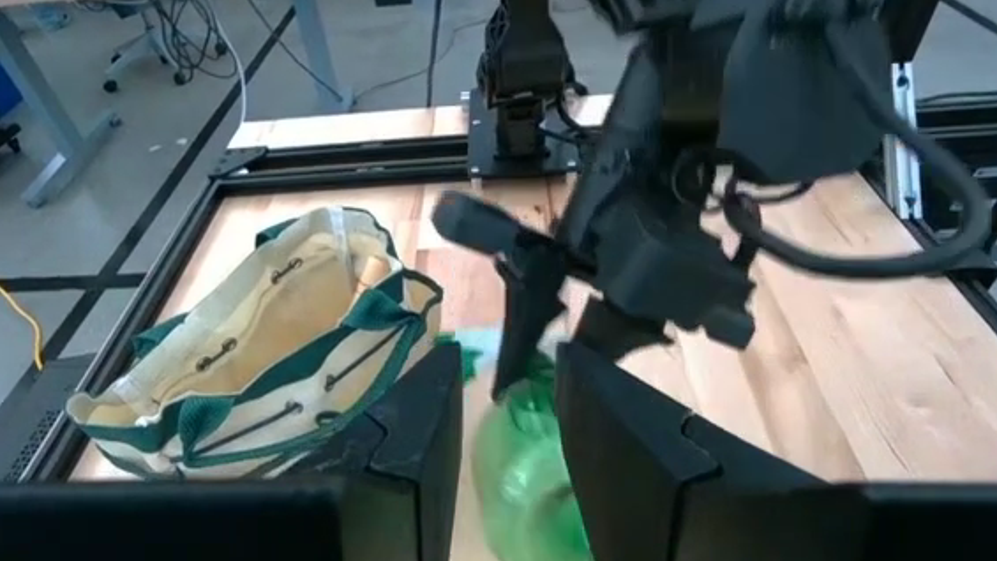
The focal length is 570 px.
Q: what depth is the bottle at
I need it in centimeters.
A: The depth is 28.8cm.
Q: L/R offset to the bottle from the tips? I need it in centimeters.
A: Just about 2.4cm right.
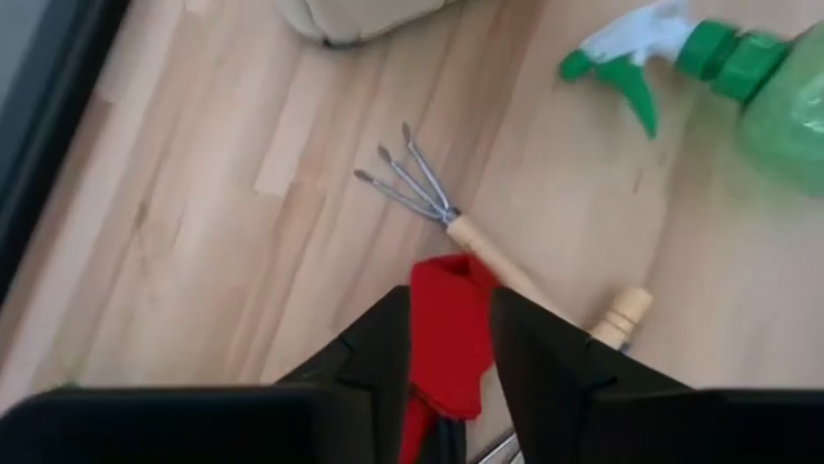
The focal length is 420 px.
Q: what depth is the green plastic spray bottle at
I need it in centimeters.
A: The depth is 21.6cm.
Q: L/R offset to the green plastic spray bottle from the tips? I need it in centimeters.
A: Just about 17.2cm right.
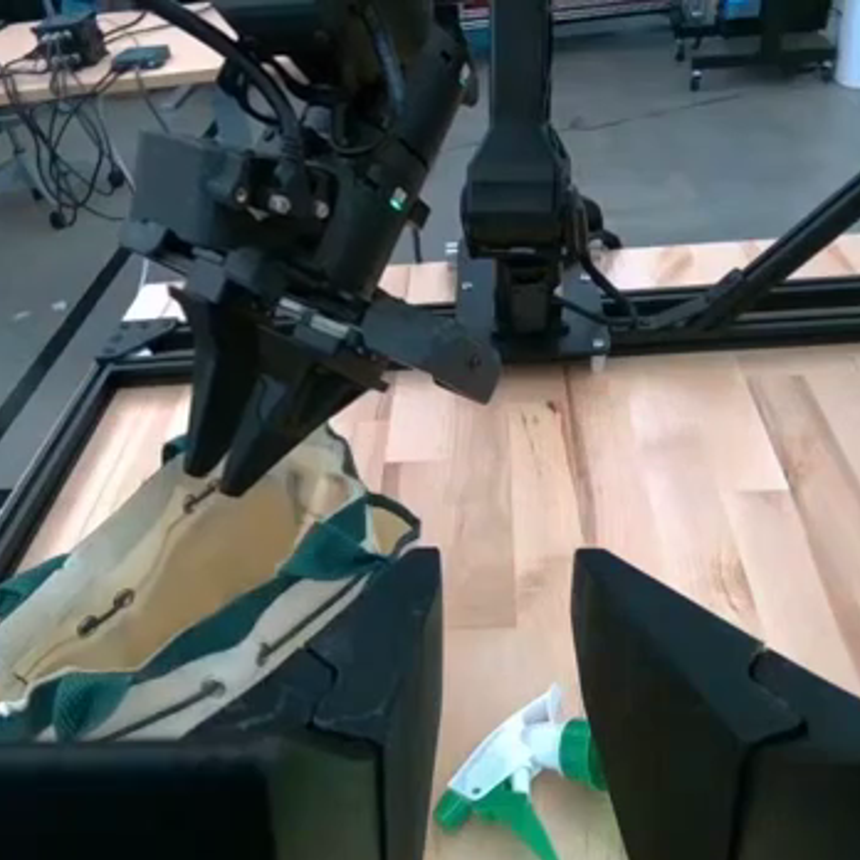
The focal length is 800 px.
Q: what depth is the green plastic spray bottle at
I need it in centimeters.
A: The depth is 39.2cm.
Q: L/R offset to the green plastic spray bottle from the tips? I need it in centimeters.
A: Just about 3.6cm right.
